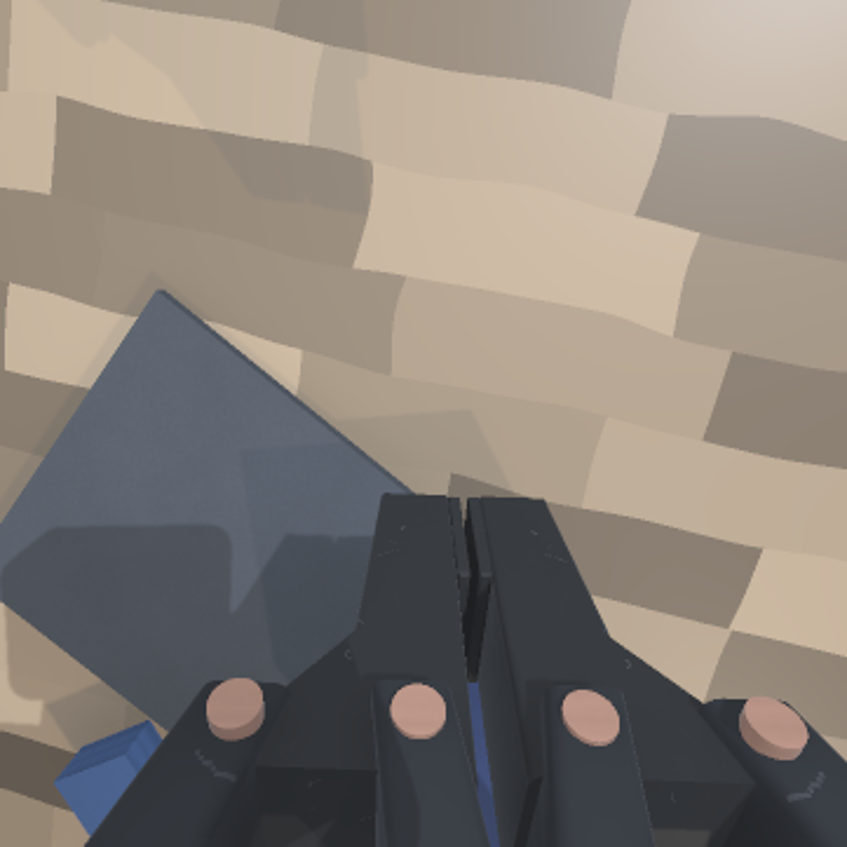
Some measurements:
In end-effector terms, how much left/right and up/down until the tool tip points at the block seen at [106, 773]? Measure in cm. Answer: Shift it 8.2 cm to the left and 9.7 cm down.
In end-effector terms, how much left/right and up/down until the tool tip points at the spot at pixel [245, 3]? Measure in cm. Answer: Shift it 4.0 cm to the left and 7.3 cm up.
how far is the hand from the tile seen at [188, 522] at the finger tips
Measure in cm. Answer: The fingertips are 8.3 cm from the tile seen at [188, 522].
